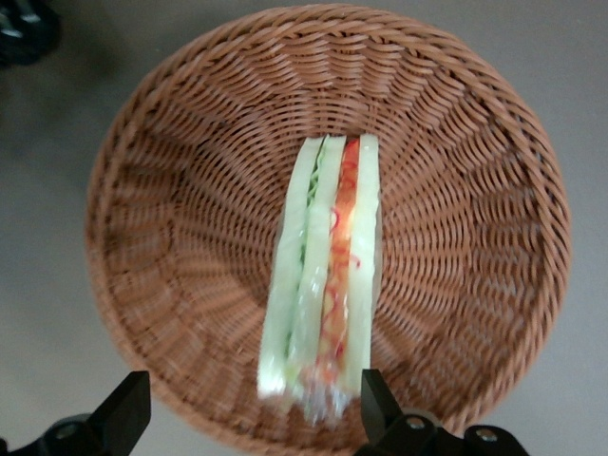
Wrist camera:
Quick check: how far is the point at <105, 183> from the point at <97, 83>? In metres, please.

About 0.095 m

Point to the basket. Answer missing if you can't see it.

<171, 228>

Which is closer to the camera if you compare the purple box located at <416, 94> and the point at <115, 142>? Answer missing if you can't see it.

missing

